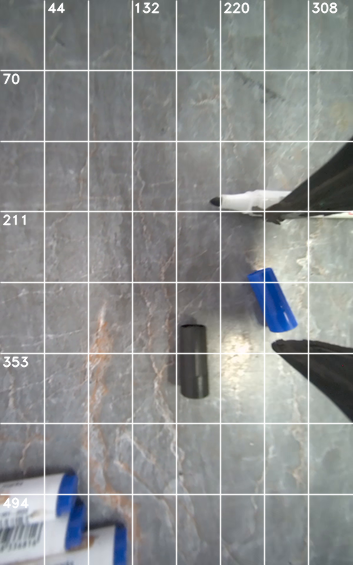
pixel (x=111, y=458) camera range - 0.100 m.
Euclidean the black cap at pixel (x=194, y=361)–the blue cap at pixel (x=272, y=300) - 0.051 m.
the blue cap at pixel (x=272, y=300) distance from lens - 0.107 m.
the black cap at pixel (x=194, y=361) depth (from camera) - 0.097 m.
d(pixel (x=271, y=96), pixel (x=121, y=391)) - 0.192 m.
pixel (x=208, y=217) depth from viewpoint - 0.113 m.
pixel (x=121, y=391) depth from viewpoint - 0.102 m.
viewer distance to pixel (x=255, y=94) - 0.121 m.
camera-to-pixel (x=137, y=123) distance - 0.109 m.
